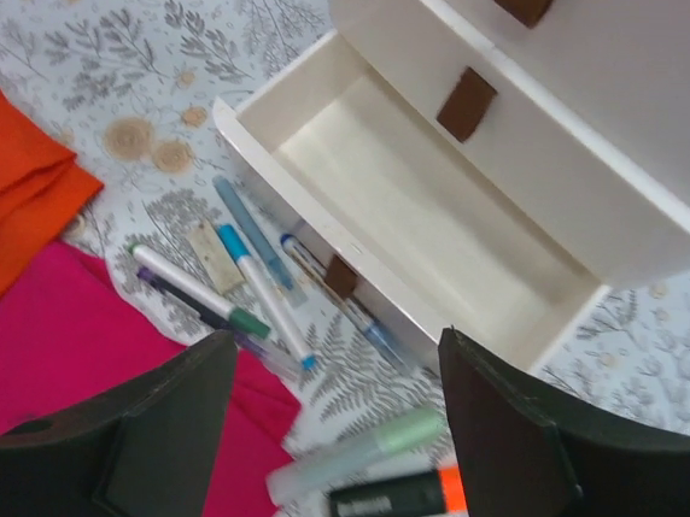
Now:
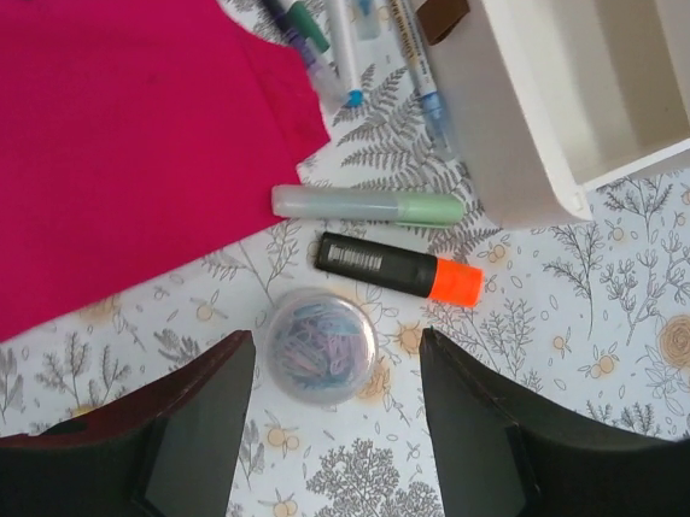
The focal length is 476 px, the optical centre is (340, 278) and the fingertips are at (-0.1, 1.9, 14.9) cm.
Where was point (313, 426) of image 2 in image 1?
out of view
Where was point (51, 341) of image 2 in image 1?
out of view
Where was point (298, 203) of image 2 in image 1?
[290, 487]
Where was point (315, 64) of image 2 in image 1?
[264, 351]
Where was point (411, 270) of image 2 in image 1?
[419, 496]
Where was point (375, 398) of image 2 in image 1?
out of view
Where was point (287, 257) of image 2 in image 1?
out of view
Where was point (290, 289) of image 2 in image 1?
out of view
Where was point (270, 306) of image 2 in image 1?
out of view
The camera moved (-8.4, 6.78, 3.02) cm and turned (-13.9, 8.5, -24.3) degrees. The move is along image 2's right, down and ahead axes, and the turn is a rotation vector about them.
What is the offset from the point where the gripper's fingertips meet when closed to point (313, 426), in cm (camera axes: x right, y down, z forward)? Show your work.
Match in image 1: out of view, so can't triangulate
Depth ≈ 29.9 cm
Right of the camera = (x - centre x) * depth / focal length = (313 - 340) * 29.9 / 476 = -1.7 cm
Down from the camera = (y - centre y) * depth / focal length = (426 - 278) * 29.9 / 476 = 9.3 cm
From the fingertips = (right, down, depth) - fingertips = (-1.7, 9.3, 29.9) - (-0.1, 1.9, 14.9) = (-1.6, 7.4, 15.0) cm
Between the fingers? no
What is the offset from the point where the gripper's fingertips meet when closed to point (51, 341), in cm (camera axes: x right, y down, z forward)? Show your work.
Match in image 1: out of view, so can't triangulate
Depth ≈ 27.0 cm
Right of the camera ≈ -16.6 cm
Down from the camera ≈ 3.6 cm
From the fingertips = (right, down, depth) - fingertips = (-16.6, 3.6, 27.0) - (-0.1, 1.9, 14.9) = (-16.5, 1.7, 12.1) cm
Between the fingers? no
